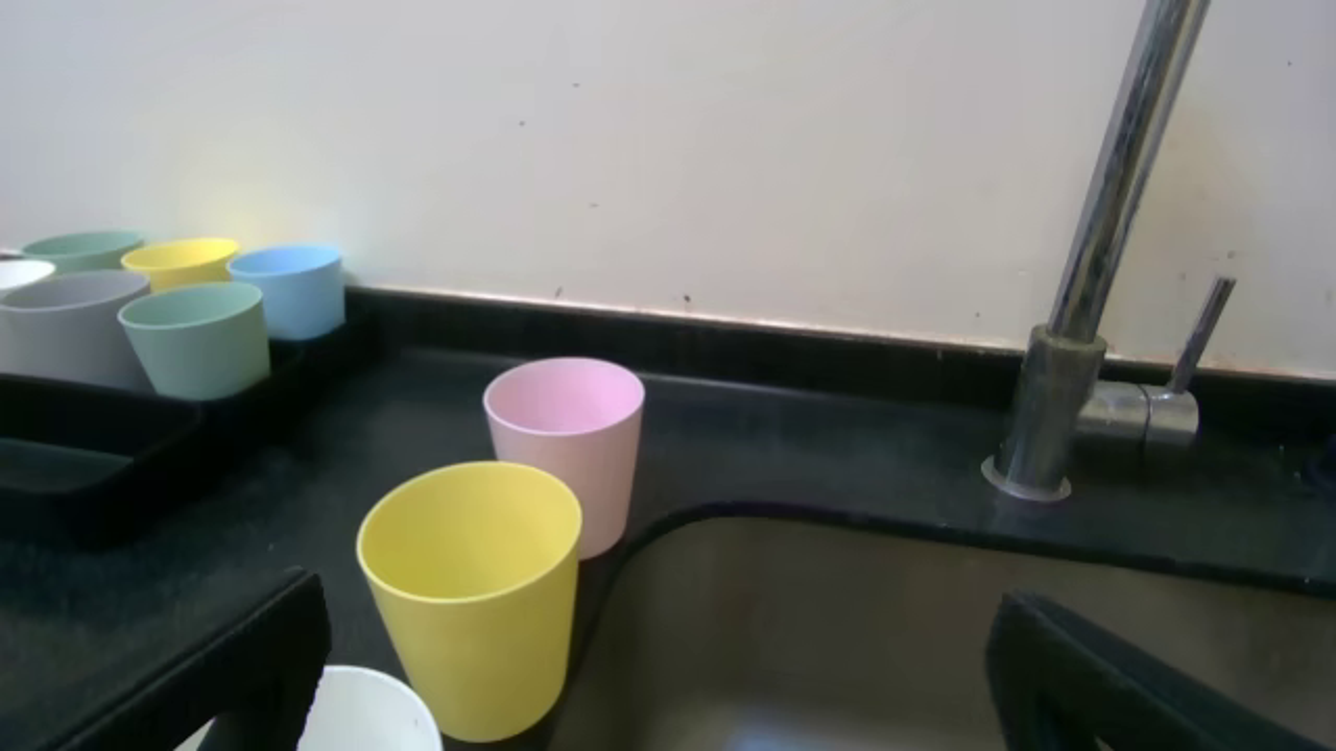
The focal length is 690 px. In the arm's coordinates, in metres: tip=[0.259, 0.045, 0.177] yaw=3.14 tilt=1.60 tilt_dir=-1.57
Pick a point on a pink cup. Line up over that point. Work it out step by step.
Pink cup: pixel (564, 403)
Going straight down, the gripper lands: below the picture
Error right in the picture ≈ -0.056 m
Error up in the picture ≈ 0.233 m
Picture right, in the arm's axes = (cos(yaw), sin(yaw)) = (cos(3.14), sin(3.14)) = (-1.000, 0.002)
Picture up, in the arm's axes = (-sin(yaw), cos(yaw)) = (-0.002, -1.000)
Move = error right × picture right + error up × picture up = -0.056 × (-1.000, 0.002) + 0.233 × (-0.002, -1.000) = (0.056, -0.233) m
Goal = tip + move = (0.259, 0.045) + (0.056, -0.233) = (0.315, -0.188) m
Distance to move = √(0.056² + (-0.233)²) = 0.240 m
Lined up before the move (within 0.02 m)? 0.240 ≥ 0.02, so no
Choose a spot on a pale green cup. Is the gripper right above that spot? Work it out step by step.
Pale green cup: pixel (197, 334)
Going straight down, the gripper lands: below the picture
Error right in the picture ≈ -0.271 m
Error up in the picture ≈ 0.277 m
Picture right, in the arm's axes = (cos(yaw), sin(yaw)) = (cos(3.14), sin(3.14)) = (-1.000, 0.002)
Picture up, in the arm's axes = (-sin(yaw), cos(yaw)) = (-0.002, -1.000)
Move = error right × picture right + error up × picture up = -0.271 × (-1.000, 0.002) + 0.277 × (-0.002, -1.000) = (0.270, -0.278) m
Goal = tip + move = (0.259, 0.045) + (0.270, -0.278) = (0.529, -0.233) m
Distance to move = √(0.270² + (-0.278)²) = 0.388 m
Lined up (within 0.02 m)? 0.388 ≥ 0.02, so no
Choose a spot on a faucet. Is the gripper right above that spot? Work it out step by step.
Faucet: pixel (1069, 405)
Going straight down, the gripper lands: below the picture
Error right in the picture ≈ 0.207 m
Error up in the picture ≈ 0.241 m
Picture right, in the arm's axes = (cos(yaw), sin(yaw)) = (cos(3.14), sin(3.14)) = (-1.000, 0.002)
Picture up, in the arm's axes = (-sin(yaw), cos(yaw)) = (-0.002, -1.000)
Move = error right × picture right + error up × picture up = 0.207 × (-1.000, 0.002) + 0.241 × (-0.002, -1.000) = (-0.207, -0.241) m
Goal = tip + move = (0.259, 0.045) + (-0.207, -0.241) = (0.052, -0.196) m
Distance to move = √((-0.207)² + (-0.241)²) = 0.318 m
Lined up (within 0.02 m)? 0.318 ≥ 0.02, so no
